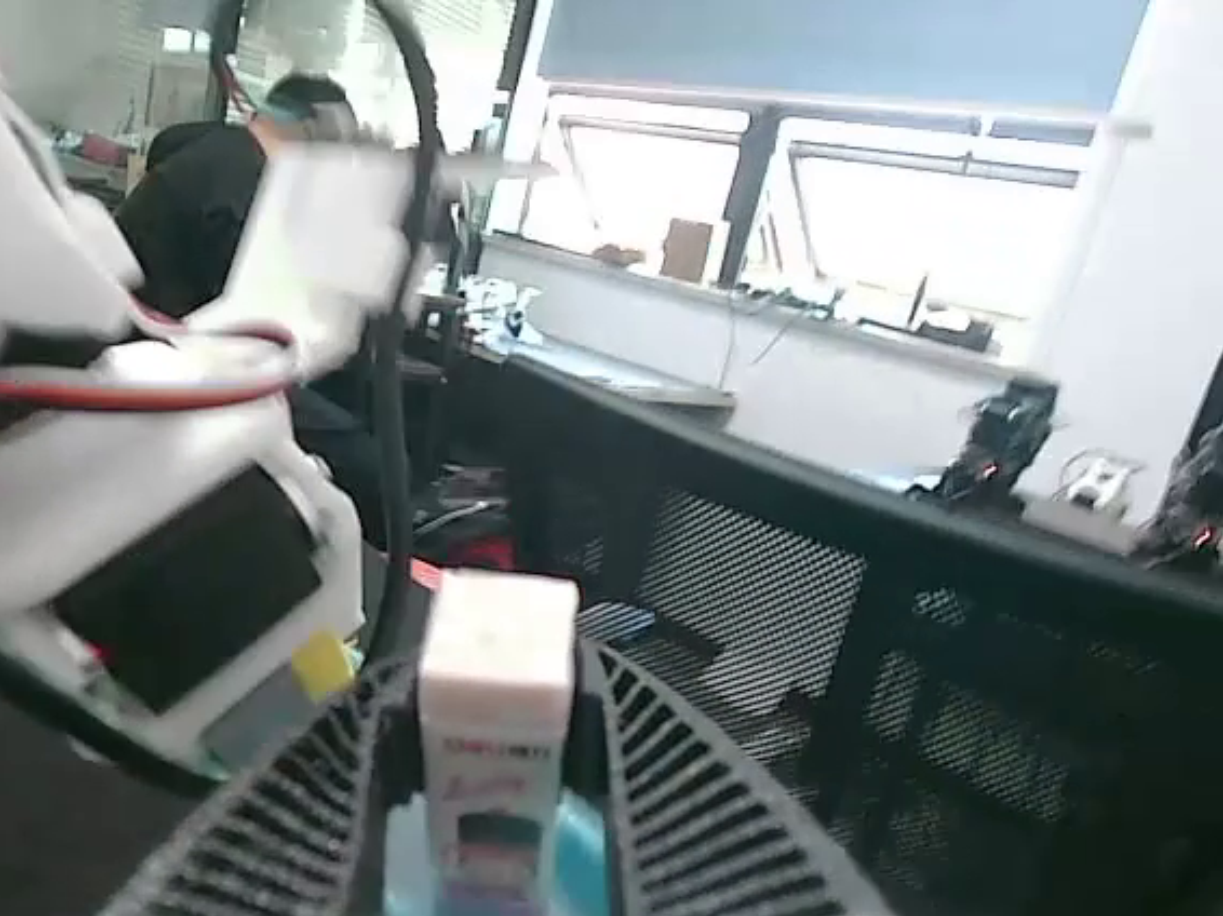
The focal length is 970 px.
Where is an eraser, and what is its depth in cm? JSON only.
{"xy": [495, 737], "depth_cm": 12.1}
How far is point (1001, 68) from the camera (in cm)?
224.1
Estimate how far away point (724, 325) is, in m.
2.750
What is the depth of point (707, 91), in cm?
273.3
